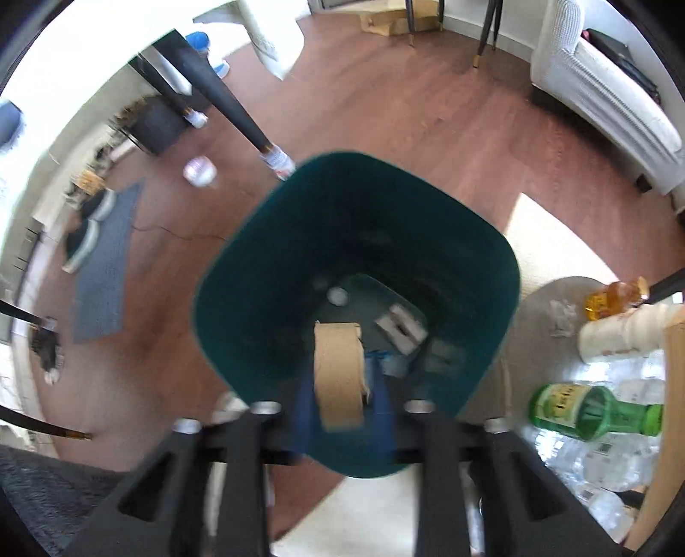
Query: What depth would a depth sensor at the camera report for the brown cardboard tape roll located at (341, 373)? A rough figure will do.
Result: Roughly 4 inches from the viewpoint.
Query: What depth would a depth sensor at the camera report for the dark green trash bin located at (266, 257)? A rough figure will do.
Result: Roughly 10 inches from the viewpoint.
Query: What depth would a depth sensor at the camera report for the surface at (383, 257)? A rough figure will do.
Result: Roughly 15 inches from the viewpoint.
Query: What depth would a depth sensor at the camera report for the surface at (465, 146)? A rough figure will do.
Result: Roughly 21 inches from the viewpoint.
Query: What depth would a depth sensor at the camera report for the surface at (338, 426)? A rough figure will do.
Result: Roughly 4 inches from the viewpoint.
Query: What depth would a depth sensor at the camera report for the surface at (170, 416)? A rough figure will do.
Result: Roughly 18 inches from the viewpoint.
